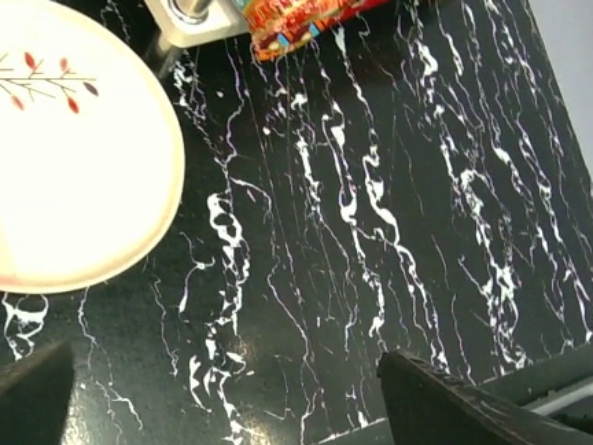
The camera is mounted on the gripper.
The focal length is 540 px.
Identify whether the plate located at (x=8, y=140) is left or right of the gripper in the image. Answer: Left
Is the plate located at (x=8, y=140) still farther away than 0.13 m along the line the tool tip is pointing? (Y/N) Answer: Y
